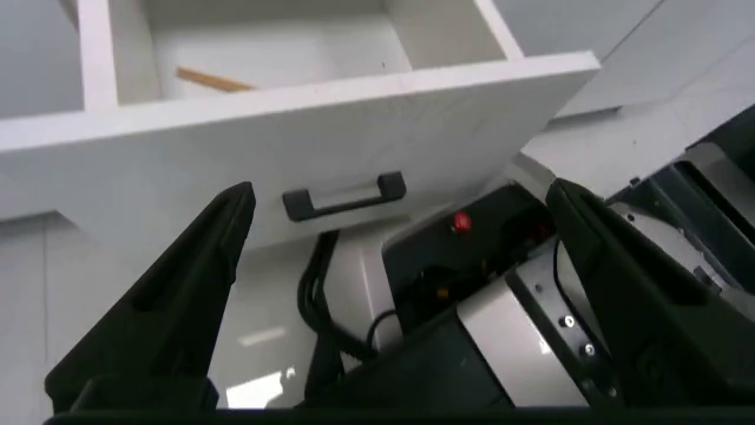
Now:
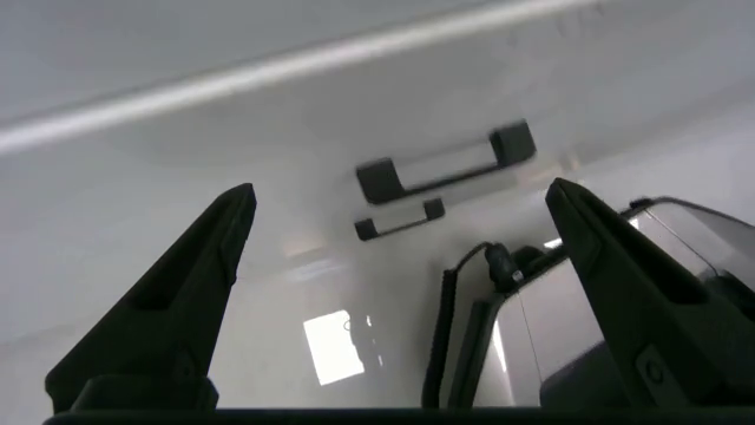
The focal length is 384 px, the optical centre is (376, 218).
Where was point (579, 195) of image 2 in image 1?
on the gripper
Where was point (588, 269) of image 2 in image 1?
on the gripper
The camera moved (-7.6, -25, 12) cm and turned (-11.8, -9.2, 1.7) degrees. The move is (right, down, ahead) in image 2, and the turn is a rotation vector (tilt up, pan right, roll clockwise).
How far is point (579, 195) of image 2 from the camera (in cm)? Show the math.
Match in image 1: it moves with the camera, so can't triangulate
Depth ≈ 11.7 cm
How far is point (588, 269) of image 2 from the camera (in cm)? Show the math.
Match in image 1: it moves with the camera, so can't triangulate
Depth ≈ 10.8 cm
